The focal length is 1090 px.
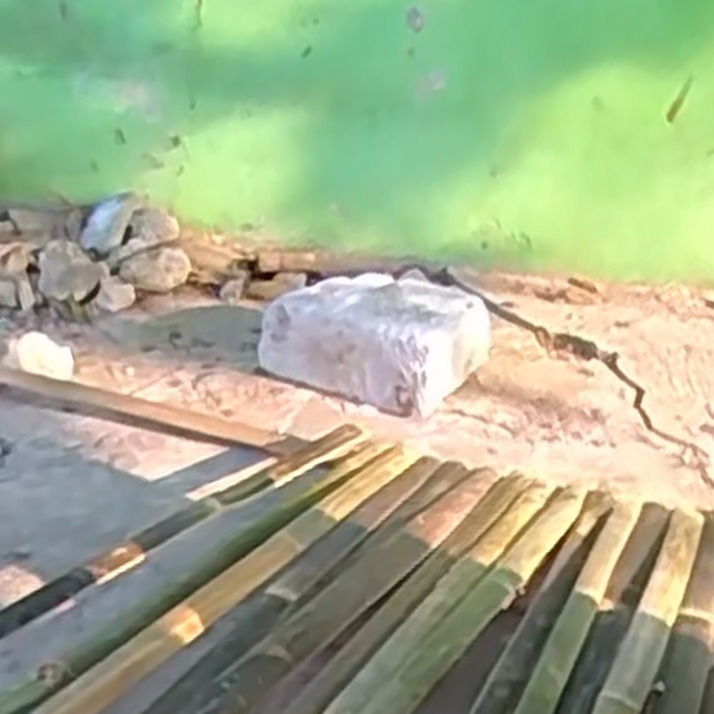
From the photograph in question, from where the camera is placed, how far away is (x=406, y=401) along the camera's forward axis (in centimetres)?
127.1

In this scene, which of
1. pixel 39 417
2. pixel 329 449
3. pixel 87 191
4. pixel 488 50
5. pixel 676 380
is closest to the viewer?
pixel 329 449

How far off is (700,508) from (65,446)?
26.23 inches

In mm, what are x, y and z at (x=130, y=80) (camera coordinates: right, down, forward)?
(-357, -436, 1724)

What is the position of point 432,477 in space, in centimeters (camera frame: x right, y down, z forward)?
(7.5, 11.9, 108.2)

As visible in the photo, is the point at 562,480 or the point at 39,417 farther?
the point at 39,417

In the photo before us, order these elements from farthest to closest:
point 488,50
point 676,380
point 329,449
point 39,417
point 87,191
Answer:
point 87,191 → point 488,50 → point 676,380 → point 39,417 → point 329,449

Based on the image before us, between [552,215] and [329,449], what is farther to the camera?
[552,215]

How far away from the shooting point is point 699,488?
3.795 feet

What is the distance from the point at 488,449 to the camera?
1206mm

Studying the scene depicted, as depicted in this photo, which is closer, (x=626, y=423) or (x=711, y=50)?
(x=626, y=423)

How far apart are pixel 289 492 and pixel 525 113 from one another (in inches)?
32.13

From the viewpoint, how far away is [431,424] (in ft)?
4.148

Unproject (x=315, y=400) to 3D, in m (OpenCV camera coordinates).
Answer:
(-0.050, 0.052, 1.320)

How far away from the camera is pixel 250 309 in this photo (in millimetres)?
1596

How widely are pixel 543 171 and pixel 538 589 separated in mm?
857

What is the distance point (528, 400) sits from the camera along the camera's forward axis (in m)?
1.349

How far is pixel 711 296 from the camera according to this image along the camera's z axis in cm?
165.8

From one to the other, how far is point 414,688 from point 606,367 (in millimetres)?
773

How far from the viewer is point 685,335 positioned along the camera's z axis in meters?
1.544

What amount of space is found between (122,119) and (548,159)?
67.7 cm

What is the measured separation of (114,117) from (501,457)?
924mm

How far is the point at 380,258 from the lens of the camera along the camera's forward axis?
171.9cm
